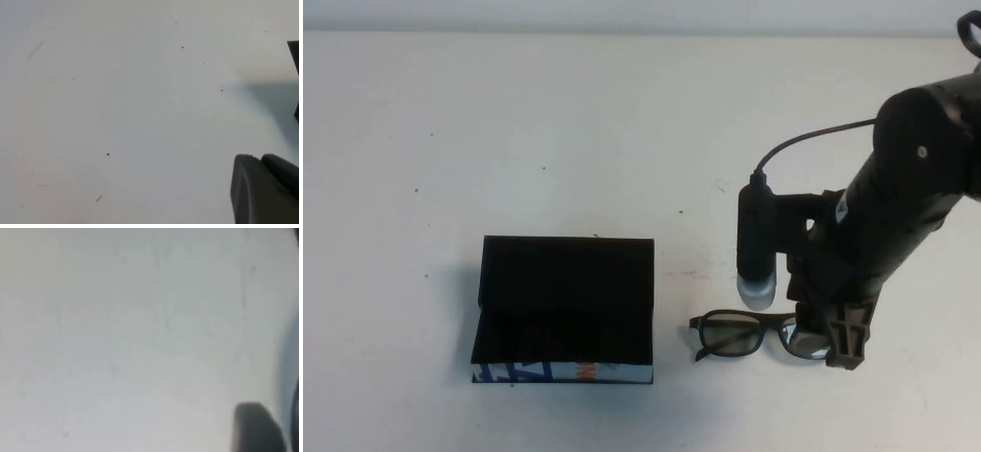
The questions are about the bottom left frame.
**Guess how far point column 254, row 397 is from the lens. In millimeters, please. A rough figure will do. Answer in JSON.**
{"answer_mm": 212}

**Give me the depth of point column 217, row 443. In millimeters, please. A rough figure will do. Answer in JSON.**
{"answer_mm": 215}

**dist point column 173, row 330 to point column 294, row 263? In millimeters, please. A rough figure will do. Answer in JSON.**
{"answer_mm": 45}

**I want to know how far point column 40, row 435 is from point column 226, row 434. In millimeters, please. A rough figure will do. Answer in JSON.**
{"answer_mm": 64}

**Estimate the true distance between point column 44, row 362 and point column 217, row 443. In millimeters, please. A rough figure will do. Answer in JSON.**
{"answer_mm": 66}

**Check whether the distance from the camera to point column 44, row 362 exceeds 500 millimeters. Answer in JSON.**
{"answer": false}

**Could you check if point column 294, row 263 is closer to the camera than 90 millimeters? Answer in JSON.**
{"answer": false}

